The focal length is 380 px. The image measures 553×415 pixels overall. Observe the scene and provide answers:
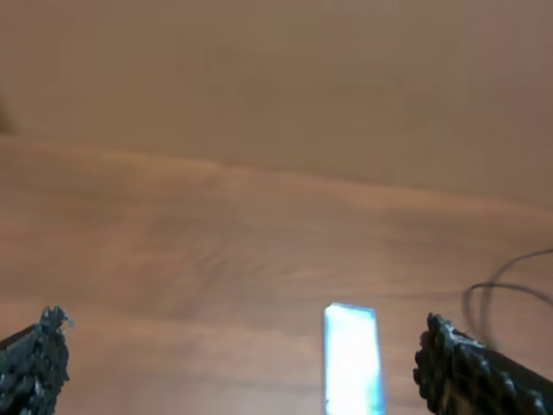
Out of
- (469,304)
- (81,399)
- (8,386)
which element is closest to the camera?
(8,386)

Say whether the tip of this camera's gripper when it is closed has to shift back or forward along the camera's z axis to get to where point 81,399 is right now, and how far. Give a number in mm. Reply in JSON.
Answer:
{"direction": "forward", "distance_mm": 358}

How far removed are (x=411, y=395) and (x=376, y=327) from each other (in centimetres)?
10.3

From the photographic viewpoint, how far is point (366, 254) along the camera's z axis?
697 mm

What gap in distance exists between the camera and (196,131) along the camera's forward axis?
2.491ft

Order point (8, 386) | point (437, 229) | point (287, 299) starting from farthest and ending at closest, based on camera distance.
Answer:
point (437, 229) > point (287, 299) > point (8, 386)

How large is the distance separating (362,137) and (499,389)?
0.730 metres

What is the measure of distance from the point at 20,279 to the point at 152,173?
12.07 inches

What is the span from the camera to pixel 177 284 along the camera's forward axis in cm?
58.9

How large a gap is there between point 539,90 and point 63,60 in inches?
33.68

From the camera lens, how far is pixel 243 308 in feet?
1.900

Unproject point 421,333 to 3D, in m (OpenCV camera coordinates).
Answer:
(0.226, 0.198, 0.604)

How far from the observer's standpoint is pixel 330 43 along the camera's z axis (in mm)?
635

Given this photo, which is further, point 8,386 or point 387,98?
point 387,98

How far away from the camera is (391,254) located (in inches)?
27.82

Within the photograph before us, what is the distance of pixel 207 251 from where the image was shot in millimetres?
641

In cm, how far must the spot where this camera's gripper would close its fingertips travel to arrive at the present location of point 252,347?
47.7

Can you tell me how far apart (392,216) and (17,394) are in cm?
75.7

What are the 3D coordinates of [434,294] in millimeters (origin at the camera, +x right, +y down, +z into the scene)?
(269, 149, 659)

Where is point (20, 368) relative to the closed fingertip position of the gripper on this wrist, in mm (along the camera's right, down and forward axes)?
(-45, 0, -22)

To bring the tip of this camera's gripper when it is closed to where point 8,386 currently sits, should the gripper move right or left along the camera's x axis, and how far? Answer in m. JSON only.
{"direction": "left", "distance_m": 0.046}

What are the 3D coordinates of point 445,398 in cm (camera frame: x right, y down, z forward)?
(3.8, 4.4, 8.8)

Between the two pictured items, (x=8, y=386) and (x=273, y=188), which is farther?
(x=273, y=188)

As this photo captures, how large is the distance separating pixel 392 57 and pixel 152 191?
1.631 ft

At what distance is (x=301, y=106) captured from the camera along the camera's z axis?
71.9cm

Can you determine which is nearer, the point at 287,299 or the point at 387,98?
the point at 287,299

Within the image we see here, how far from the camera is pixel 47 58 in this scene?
2.126 ft
